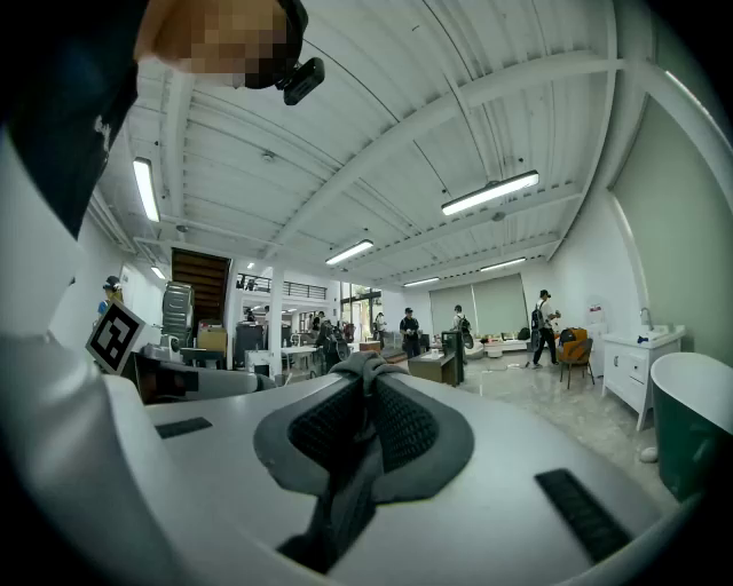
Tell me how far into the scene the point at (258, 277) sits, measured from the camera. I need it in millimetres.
4250 mm
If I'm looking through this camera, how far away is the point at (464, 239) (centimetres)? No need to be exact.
341 cm
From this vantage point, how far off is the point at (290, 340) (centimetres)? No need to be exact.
397 cm
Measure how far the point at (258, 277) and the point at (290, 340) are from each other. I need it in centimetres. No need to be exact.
191 cm
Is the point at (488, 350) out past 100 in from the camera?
Yes
